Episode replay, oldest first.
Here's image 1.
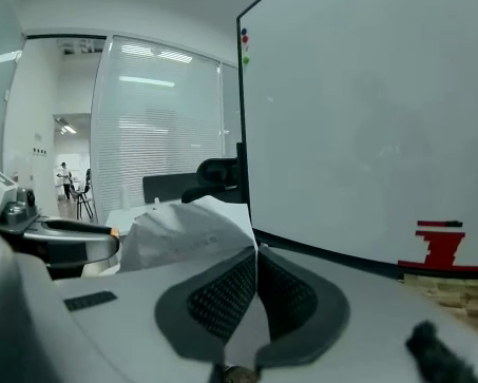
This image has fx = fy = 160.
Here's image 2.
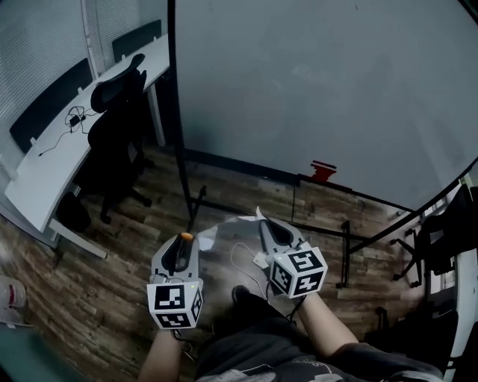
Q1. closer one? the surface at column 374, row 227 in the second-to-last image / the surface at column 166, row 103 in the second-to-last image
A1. surface at column 374, row 227 in the second-to-last image

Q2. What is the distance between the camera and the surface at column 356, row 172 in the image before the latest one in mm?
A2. 280

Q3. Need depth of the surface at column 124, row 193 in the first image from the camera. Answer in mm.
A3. 1238

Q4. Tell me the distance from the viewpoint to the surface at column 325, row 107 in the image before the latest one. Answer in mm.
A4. 301

